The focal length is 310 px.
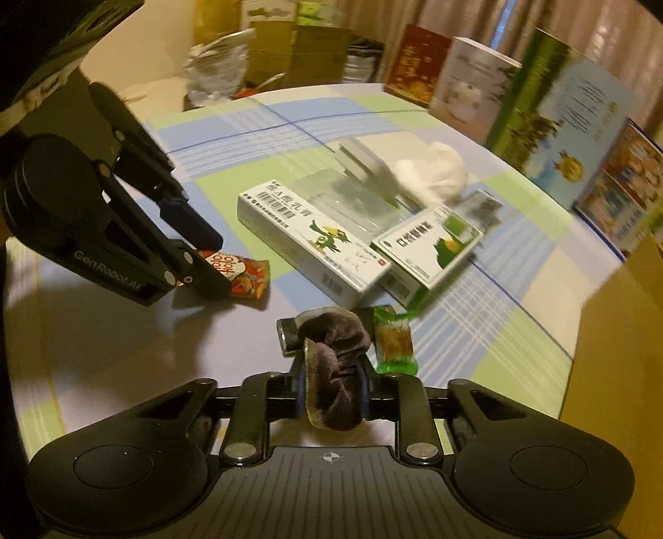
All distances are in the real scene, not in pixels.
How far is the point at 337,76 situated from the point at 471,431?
59.76 inches

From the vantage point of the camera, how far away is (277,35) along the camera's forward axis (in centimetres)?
87.8

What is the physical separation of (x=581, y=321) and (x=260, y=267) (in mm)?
331

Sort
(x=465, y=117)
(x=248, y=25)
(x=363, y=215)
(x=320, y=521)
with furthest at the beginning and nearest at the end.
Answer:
(x=248, y=25) > (x=465, y=117) > (x=363, y=215) > (x=320, y=521)

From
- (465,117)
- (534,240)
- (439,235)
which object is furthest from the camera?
(465,117)

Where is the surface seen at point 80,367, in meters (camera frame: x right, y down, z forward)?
(-0.154, 0.050, 0.142)

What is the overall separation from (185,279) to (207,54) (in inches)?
44.45

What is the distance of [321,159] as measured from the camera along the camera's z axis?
33.3 cm

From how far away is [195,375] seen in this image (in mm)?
160

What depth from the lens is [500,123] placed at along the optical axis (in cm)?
43.8

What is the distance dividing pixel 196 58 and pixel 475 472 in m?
1.25

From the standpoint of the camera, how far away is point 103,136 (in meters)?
0.11

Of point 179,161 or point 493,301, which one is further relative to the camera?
point 179,161

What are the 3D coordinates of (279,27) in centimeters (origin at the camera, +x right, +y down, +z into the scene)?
(-18.6, -96.9, 85.5)

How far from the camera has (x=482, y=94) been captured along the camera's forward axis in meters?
0.43

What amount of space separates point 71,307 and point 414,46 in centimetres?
67.2

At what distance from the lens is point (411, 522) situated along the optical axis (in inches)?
1.51

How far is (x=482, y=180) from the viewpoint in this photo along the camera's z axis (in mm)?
396

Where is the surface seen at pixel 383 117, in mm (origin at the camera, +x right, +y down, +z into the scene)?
(89, -283, 461)

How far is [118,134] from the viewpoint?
12.1cm

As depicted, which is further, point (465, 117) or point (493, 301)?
point (465, 117)

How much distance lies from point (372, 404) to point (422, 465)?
0.04 meters

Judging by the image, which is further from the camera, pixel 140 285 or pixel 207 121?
pixel 207 121
